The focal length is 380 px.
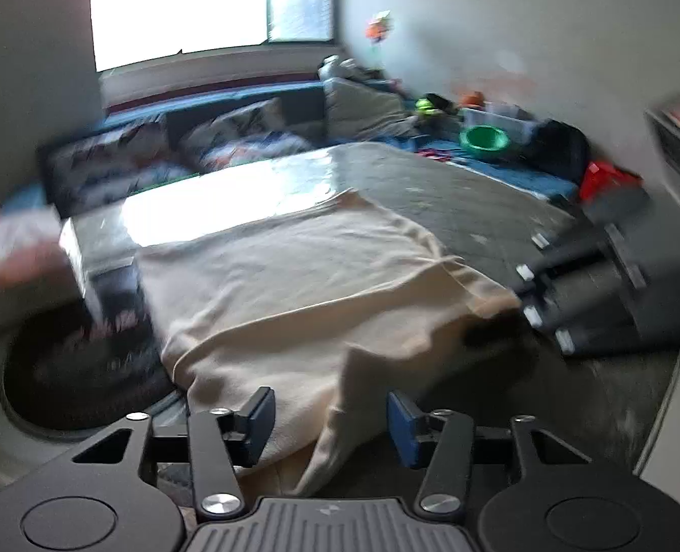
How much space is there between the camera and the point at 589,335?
0.15 meters

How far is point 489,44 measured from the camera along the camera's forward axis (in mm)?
1932

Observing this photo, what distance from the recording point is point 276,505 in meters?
0.06

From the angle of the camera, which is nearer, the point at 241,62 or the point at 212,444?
the point at 212,444

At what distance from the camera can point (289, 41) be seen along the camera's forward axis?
8.897 ft

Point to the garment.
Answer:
(309, 293)

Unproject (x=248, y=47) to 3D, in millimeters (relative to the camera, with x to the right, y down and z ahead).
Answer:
(-699, -1811, 2493)

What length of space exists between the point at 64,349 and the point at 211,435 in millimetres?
273

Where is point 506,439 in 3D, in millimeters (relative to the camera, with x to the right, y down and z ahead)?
(45, 42, 86)

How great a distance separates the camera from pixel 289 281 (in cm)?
32.4

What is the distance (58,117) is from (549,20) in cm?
270.2

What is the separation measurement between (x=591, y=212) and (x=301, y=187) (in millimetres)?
425

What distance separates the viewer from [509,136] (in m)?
1.85

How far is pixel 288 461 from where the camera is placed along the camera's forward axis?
170mm

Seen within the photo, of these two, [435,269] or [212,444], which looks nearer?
[212,444]

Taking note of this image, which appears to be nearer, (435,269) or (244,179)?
(435,269)

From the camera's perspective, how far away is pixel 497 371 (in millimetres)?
237

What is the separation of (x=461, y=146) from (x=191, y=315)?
2124mm

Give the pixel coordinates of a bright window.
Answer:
(183, 0)
